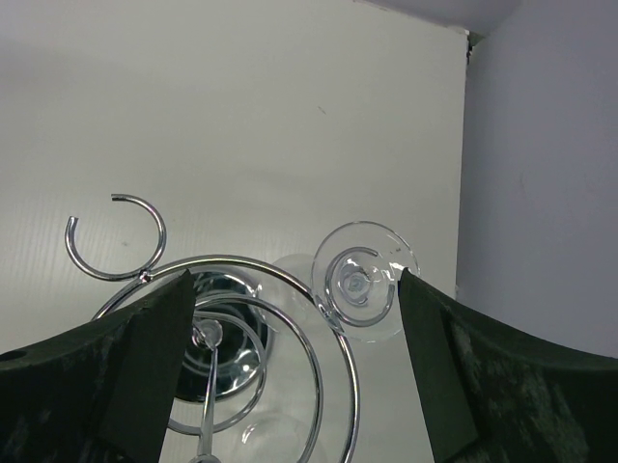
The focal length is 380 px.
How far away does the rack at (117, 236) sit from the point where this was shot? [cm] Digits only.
40.6

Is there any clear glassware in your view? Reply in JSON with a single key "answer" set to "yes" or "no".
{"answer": "yes"}

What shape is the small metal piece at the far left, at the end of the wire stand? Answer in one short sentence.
It is an open ring, like a letter C.

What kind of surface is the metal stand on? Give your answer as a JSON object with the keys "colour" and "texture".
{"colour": "white", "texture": "smooth"}

